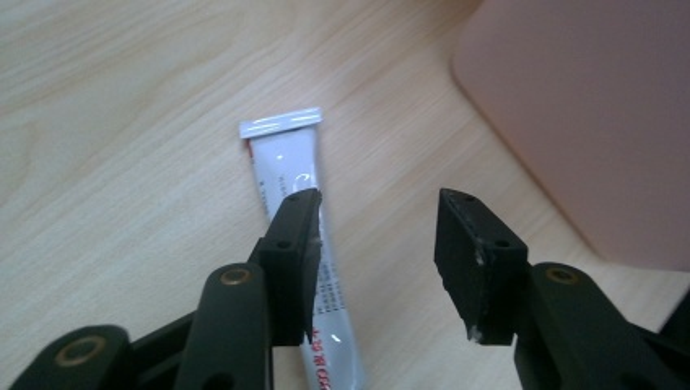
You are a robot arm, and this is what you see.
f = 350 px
**Compute the depth of the tube in camera coordinates. (in centimeters) Digits only.**
14.7

**In this picture, how far from the camera is the point at (x=227, y=251)? (in centimeters) Digits only.**
14.3

**Estimate the camera's range to the point at (x=5, y=103). (in centimeters) Digits only.**
13.3

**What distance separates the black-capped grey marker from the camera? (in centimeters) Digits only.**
not in frame

